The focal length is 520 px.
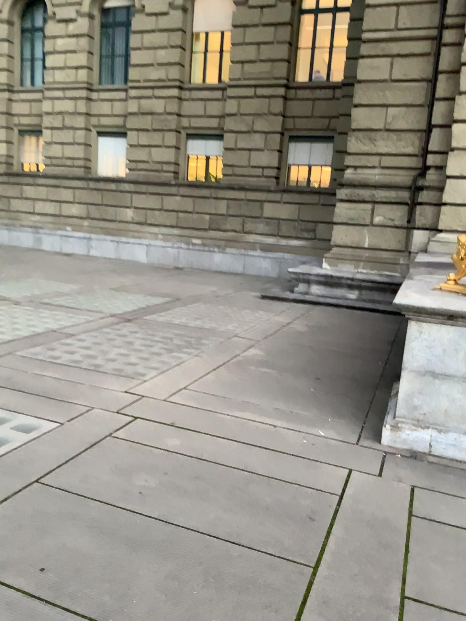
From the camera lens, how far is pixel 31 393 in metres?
4.42

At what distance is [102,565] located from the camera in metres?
2.37

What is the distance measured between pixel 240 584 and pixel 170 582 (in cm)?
31

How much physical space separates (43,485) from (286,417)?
211 centimetres

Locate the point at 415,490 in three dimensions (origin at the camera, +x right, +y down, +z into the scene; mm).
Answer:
(1180, 1203, 3324)

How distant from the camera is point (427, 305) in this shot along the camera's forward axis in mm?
3830

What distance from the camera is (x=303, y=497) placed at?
311cm

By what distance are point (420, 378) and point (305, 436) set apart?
0.98 meters

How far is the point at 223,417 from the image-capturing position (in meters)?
4.30

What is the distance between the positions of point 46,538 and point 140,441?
1207 mm

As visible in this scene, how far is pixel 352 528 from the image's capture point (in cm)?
281

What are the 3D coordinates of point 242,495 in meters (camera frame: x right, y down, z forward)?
(0.06, 1.15, 3.09)

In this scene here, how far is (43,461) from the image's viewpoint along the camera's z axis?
328cm

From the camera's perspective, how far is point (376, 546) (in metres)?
2.67

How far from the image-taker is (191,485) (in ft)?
10.3

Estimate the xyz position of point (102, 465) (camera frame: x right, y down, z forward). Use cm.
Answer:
(-83, 103, 329)
